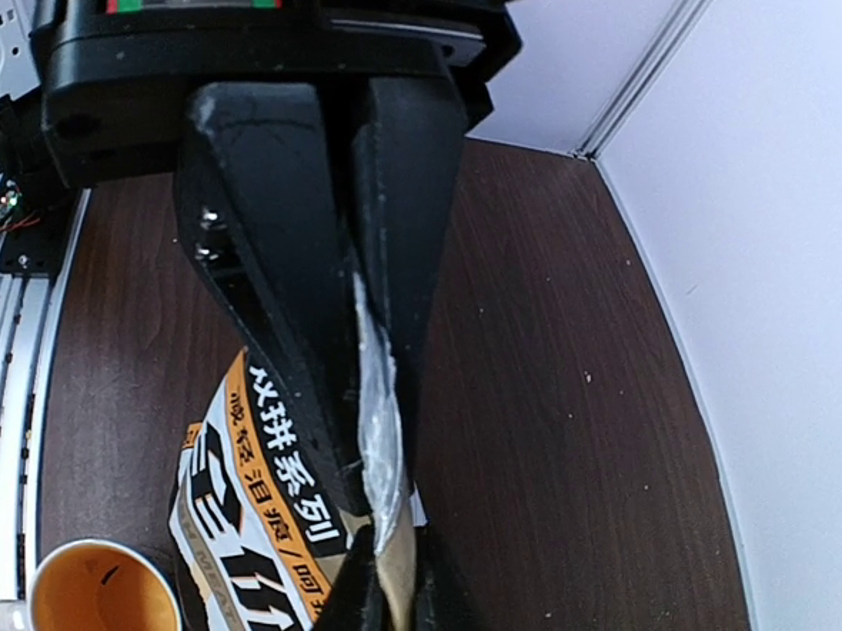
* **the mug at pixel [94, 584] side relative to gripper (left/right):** left
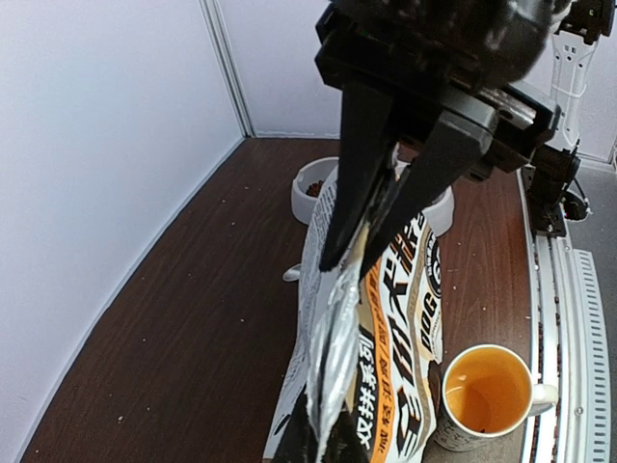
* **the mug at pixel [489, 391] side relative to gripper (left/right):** right
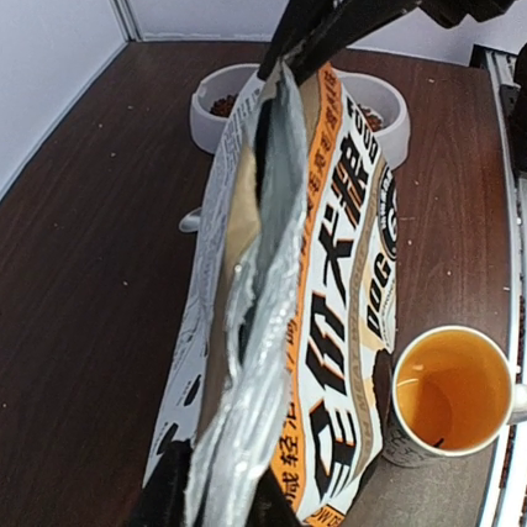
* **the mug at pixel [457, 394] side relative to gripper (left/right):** right
